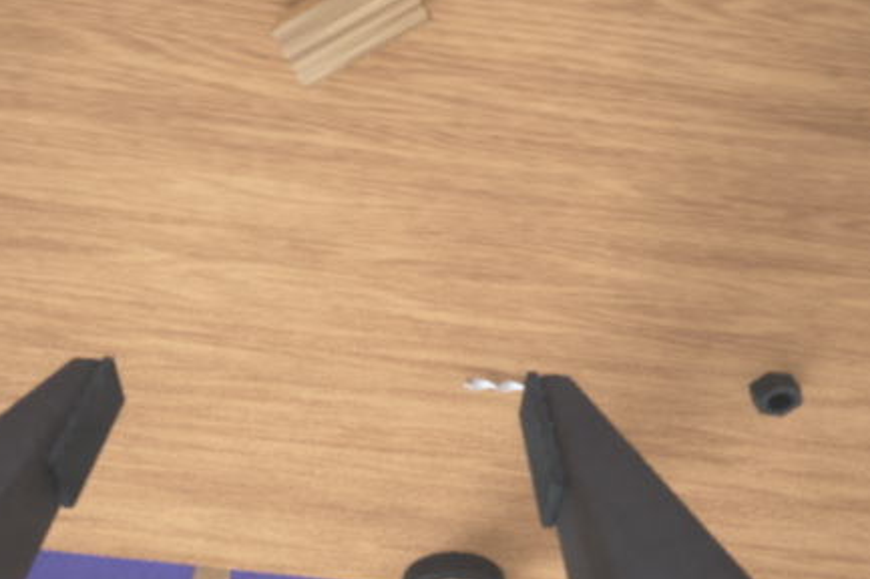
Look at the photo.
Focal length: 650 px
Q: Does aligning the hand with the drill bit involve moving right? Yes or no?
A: Yes
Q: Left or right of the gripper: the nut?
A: Right
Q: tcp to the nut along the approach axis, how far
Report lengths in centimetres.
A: Approximately 23.5 centimetres
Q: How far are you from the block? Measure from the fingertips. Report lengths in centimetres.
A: Approximately 20.7 centimetres
